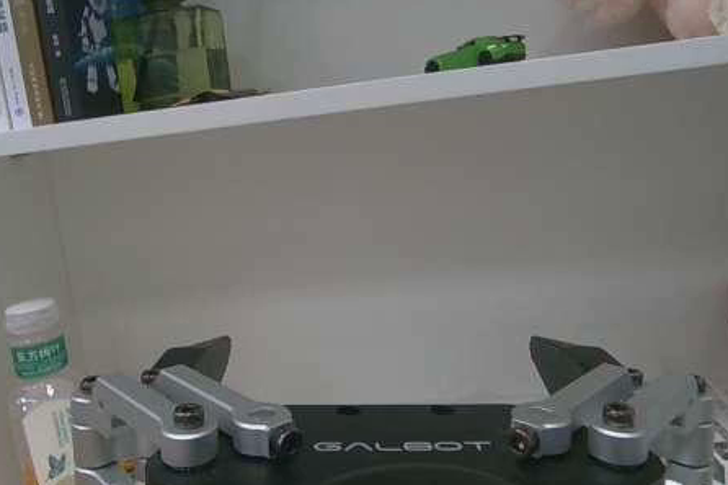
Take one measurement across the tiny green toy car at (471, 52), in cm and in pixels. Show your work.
Physical size ≈ 7.0 cm
Edges: (434, 58), (525, 45)
Apparent size = √((525 − 434)² + (58 − 45)²) = 92 px
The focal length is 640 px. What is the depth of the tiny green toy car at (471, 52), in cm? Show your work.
Depth = focal length × physical size ÷ apparent size = 640 × 7.0 ÷ 92 = 48.7 cm
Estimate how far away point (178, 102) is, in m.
0.564
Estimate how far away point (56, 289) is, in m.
0.720
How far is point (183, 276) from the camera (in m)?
0.727
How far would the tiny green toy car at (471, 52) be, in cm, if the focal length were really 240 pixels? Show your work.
Depth = focal length × physical size ÷ apparent size = 240 × 7.0 ÷ 92 = 18.3 cm
